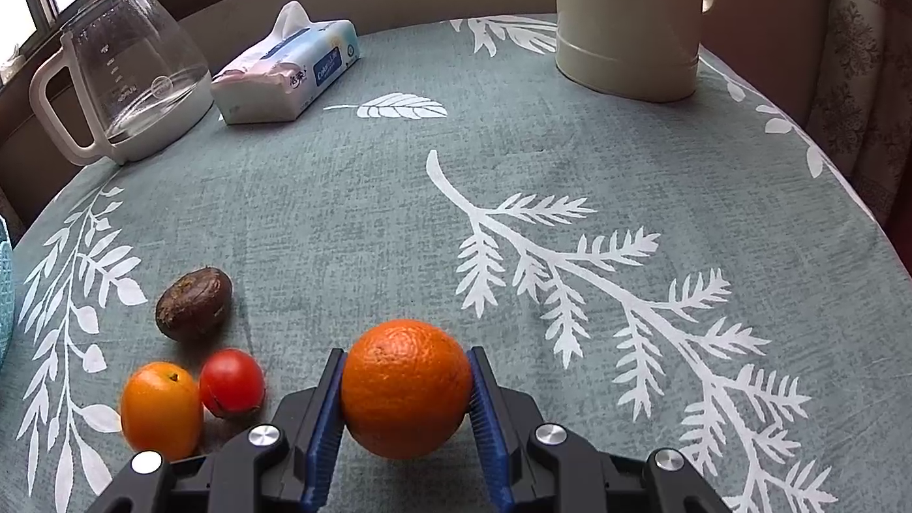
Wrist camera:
If the robot picked up the kettle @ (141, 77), which horizontal direction would it need to carry it to reach the round orange @ (405, 374)? right
To reach the red fruit @ (231, 378), does the round orange @ (405, 374) need to go left or right, judging by the image? left
compared to the round orange @ (405, 374), is the kettle farther from or closer to the camera? farther
